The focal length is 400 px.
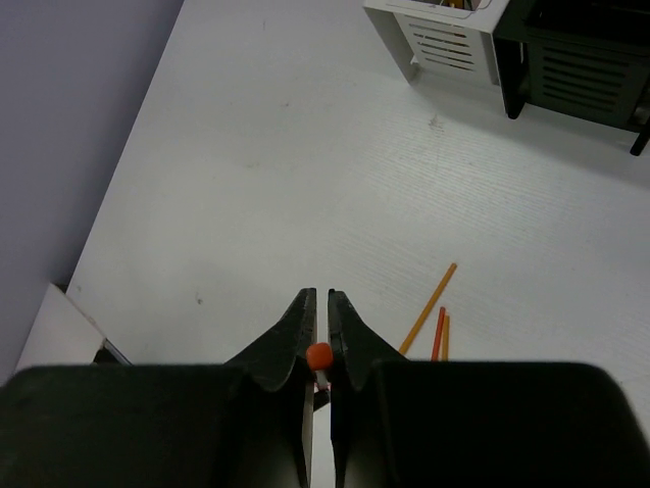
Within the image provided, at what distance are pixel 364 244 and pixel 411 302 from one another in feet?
0.26

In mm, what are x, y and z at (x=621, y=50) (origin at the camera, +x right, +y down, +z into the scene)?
(167, -109, 224)

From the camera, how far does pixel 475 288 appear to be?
0.36m

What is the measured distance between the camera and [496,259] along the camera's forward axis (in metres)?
0.36

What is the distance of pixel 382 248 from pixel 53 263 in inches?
22.98

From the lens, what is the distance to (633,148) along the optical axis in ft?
1.04

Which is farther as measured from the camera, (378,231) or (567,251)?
(378,231)

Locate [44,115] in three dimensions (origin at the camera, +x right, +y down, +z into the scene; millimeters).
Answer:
(-411, -187, 578)

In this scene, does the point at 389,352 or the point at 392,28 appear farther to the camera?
the point at 392,28

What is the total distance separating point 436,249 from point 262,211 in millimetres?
217

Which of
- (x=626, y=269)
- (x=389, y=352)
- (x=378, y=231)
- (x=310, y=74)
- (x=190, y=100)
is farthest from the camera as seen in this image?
(x=190, y=100)

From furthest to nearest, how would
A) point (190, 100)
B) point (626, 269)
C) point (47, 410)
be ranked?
point (190, 100), point (626, 269), point (47, 410)

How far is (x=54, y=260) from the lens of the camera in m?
0.67

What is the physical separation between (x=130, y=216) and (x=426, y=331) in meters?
0.48

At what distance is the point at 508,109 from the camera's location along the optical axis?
356mm

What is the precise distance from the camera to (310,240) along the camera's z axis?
45.5cm

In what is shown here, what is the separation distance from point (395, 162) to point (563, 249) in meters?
0.18

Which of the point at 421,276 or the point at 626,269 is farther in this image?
the point at 421,276

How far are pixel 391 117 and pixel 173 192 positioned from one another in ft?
1.09

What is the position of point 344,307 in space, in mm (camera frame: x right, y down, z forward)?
(6, 19, 120)

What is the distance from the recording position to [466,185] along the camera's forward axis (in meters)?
0.38

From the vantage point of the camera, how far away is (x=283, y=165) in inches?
19.30

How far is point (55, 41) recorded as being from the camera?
1.812 feet
